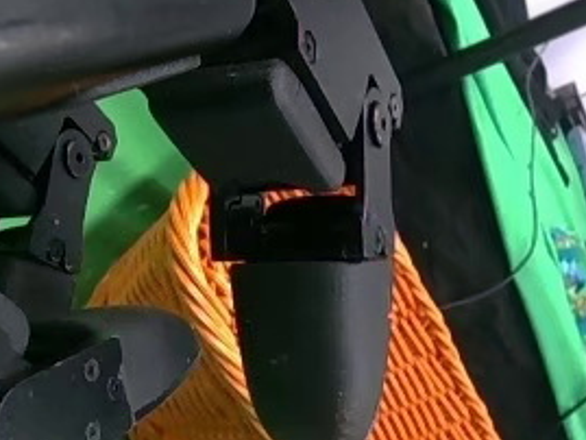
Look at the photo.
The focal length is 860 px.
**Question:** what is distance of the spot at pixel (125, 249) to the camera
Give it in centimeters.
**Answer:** The depth is 37.8 centimeters.

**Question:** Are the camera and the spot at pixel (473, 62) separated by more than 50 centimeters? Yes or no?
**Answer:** Yes

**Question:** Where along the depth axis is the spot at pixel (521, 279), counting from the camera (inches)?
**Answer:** Somewhere near 34.8 inches.

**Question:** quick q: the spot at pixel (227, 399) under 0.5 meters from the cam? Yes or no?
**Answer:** Yes

